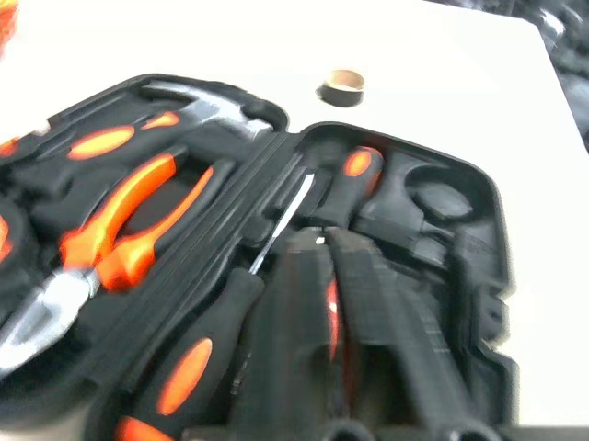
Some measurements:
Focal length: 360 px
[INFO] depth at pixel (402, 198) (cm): 21.8
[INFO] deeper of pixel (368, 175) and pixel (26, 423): pixel (368, 175)
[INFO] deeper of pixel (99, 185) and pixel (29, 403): pixel (99, 185)
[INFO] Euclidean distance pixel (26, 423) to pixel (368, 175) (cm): 20.1
